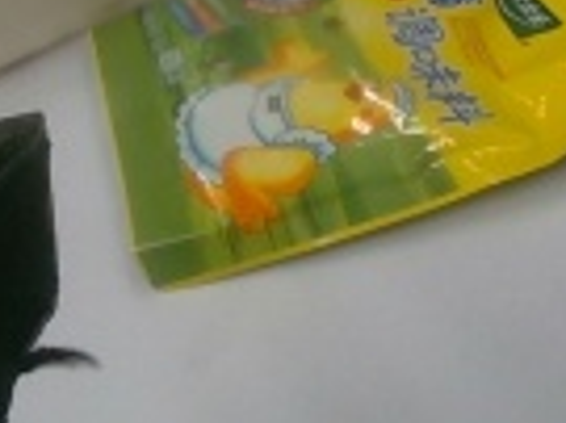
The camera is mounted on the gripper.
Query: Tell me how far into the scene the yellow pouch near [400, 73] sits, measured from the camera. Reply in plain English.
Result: Its depth is about 30.4 cm.
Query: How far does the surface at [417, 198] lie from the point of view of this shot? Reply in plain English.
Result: About 27.9 cm.
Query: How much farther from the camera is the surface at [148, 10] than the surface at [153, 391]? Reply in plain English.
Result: Estimated 8.9 cm.
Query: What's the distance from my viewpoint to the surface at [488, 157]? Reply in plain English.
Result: Looks like 28.2 cm.
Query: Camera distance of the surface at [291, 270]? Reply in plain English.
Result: It's 28.4 cm away.
